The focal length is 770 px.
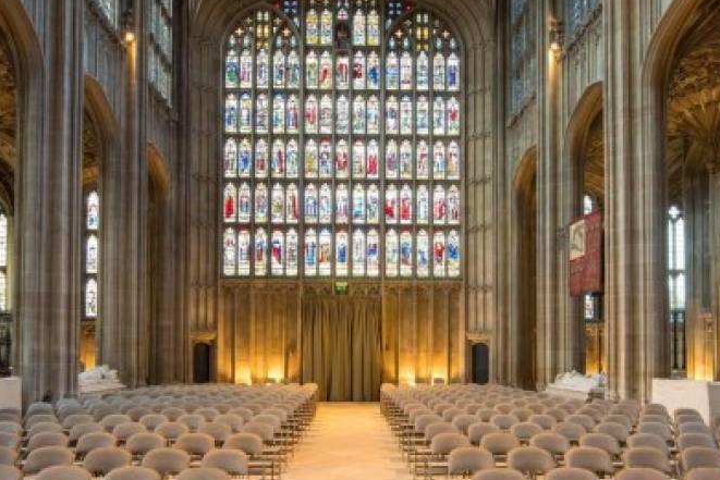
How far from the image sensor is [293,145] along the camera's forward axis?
37.6 meters

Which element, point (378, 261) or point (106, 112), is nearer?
point (106, 112)

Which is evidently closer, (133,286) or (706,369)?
(133,286)

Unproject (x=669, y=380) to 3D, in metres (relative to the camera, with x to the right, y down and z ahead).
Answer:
(6.73, 3.07, 16.74)

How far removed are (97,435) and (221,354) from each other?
2699 centimetres

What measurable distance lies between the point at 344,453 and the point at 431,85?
26003 millimetres

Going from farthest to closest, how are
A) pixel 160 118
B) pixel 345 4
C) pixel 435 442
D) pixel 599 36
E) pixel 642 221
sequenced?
pixel 345 4 > pixel 160 118 > pixel 599 36 > pixel 642 221 > pixel 435 442

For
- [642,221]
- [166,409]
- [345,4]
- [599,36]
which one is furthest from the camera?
[345,4]

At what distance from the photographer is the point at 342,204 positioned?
37.3 metres

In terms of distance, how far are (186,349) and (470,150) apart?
53.5 ft

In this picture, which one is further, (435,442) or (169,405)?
(169,405)

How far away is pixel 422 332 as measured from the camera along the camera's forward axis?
120 ft

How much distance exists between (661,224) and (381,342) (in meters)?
19.2

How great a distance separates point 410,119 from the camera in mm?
38109

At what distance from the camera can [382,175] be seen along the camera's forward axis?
37.4 meters

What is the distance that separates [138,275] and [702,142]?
2499 cm

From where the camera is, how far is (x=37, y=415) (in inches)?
475

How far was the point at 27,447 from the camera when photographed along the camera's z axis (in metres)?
9.23

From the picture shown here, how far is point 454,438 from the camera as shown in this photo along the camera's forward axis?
9.89 metres

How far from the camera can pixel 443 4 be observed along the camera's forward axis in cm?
3860

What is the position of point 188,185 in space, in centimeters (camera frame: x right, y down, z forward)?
(-779, -246, 3501)

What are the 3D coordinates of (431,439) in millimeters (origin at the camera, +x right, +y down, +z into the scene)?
(1031, 2864, 10901)

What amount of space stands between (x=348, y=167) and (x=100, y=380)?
18.3m
